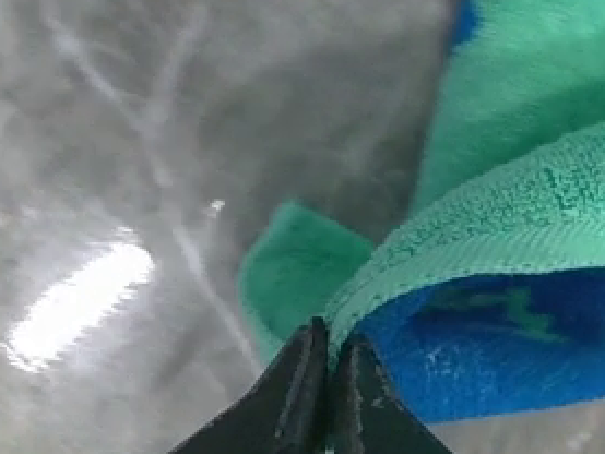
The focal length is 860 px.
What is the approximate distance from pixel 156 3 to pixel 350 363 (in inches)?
3.35

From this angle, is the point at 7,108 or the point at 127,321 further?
the point at 127,321

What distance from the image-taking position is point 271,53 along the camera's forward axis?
0.178 meters

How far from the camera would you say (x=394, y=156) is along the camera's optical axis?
7.57 inches

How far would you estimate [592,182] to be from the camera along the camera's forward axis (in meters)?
0.154

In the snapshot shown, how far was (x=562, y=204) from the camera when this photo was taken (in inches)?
5.94

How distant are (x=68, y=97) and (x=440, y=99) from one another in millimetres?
78

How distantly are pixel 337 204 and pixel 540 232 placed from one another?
5.7 cm

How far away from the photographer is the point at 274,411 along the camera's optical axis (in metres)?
0.104

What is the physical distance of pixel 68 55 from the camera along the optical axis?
16.9 cm

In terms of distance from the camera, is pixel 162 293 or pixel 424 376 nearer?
pixel 424 376

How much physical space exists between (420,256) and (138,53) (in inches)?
2.79

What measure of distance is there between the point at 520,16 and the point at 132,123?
0.276 feet

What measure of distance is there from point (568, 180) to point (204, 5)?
0.257 ft

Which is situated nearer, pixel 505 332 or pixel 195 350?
pixel 505 332

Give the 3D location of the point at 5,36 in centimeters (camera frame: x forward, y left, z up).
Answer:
(16.6, 5.5, 3.6)

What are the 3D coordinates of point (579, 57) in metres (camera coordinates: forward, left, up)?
(0.185, -0.061, 0.037)

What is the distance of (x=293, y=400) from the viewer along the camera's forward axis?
10.7 cm

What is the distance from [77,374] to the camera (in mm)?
197

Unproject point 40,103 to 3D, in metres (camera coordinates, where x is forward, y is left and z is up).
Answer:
(0.172, 0.051, 0.024)

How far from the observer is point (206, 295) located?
0.196 meters
